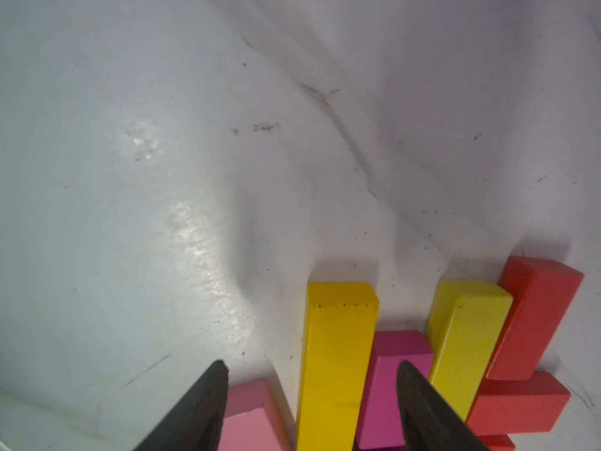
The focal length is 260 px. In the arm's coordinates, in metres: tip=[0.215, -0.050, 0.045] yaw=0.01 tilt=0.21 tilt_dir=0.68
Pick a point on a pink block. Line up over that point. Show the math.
Pink block: pixel (396, 346)
Where the gripper would land: (309, 343)
Offset right in the image ≈ 0.043 m
Offset up in the image ≈ -0.010 m
Image right, in the arm's axes = (cos(yaw), sin(yaw)) = (cos(0.01), sin(0.01)) = (1.000, 0.010)
Image up, in the arm's axes = (-sin(yaw), cos(yaw)) = (-0.010, 1.000)
Move = offset right × image right + offset up × image up = 0.043 × (1.000, 0.010) + (-0.010) × (-0.010, 1.000) = (0.043, -0.010) m
Goal = tip + move = (0.215, -0.050) + (0.043, -0.010) = (0.258, -0.060) m
Length of the move = √(0.043² + (-0.010)²) = 0.044 m
Lined up before the move (within 0.02 m)? 0.044 ≥ 0.02, so no
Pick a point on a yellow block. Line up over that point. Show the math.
Yellow block: pixel (342, 306)
Where the gripper would land: (309, 343)
Offset right in the image ≈ 0.014 m
Offset up in the image ≈ 0.017 m
Image right, in the arm's axes = (cos(yaw), sin(yaw)) = (cos(0.01), sin(0.01)) = (1.000, 0.010)
Image up, in the arm's axes = (-sin(yaw), cos(yaw)) = (-0.010, 1.000)
Move = offset right × image right + offset up × image up = 0.014 × (1.000, 0.010) + 0.017 × (-0.010, 1.000) = (0.014, 0.017) m
Goal = tip + move = (0.215, -0.050) + (0.014, 0.017) = (0.229, -0.033) m
Length of the move = √(0.014² + 0.017²) = 0.022 m
Lined up before the move (within 0.02 m)? 0.022 ≥ 0.02, so no
